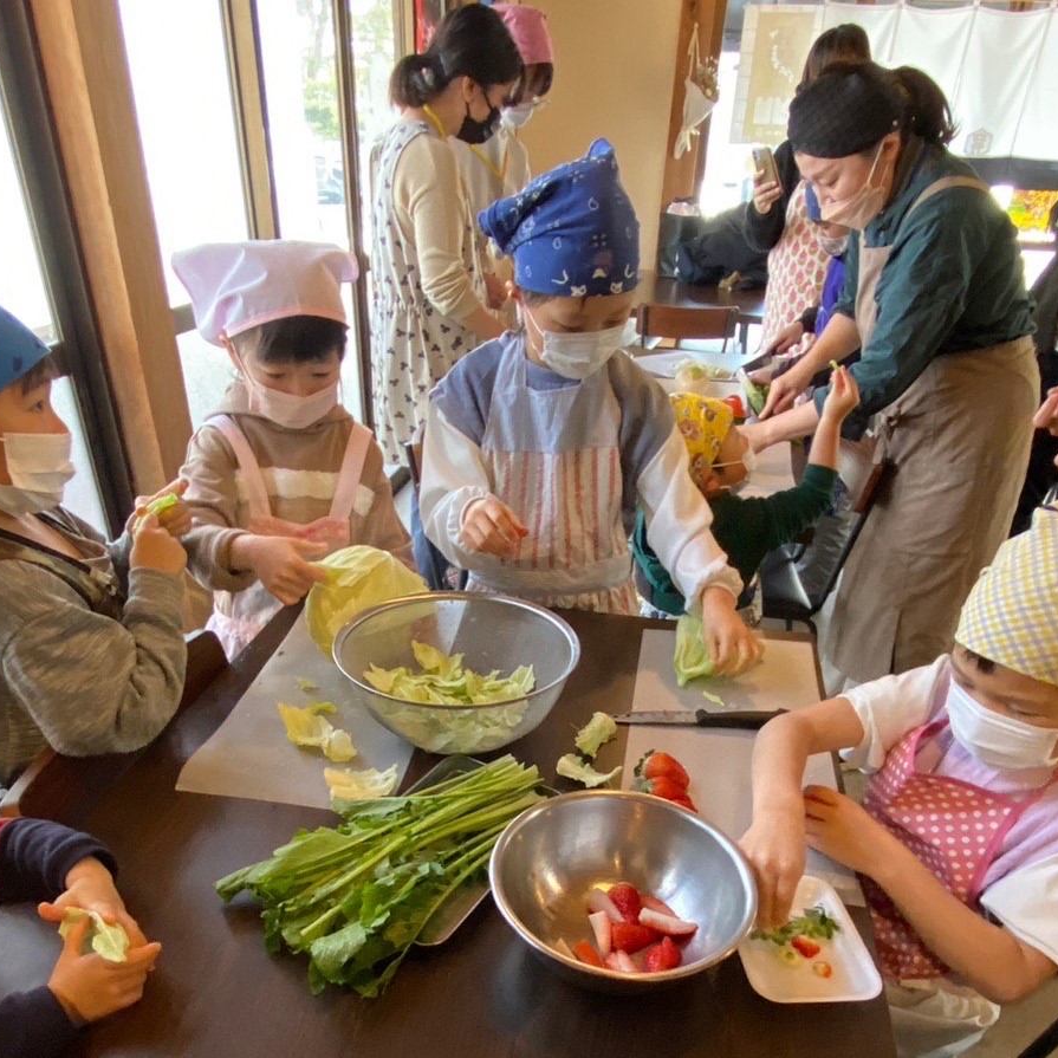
the white rectangular plate broader than 20 centimeters
=> No
the stainless steel bowl at column 616, row 855 broader than 10 centimeters
=> Yes
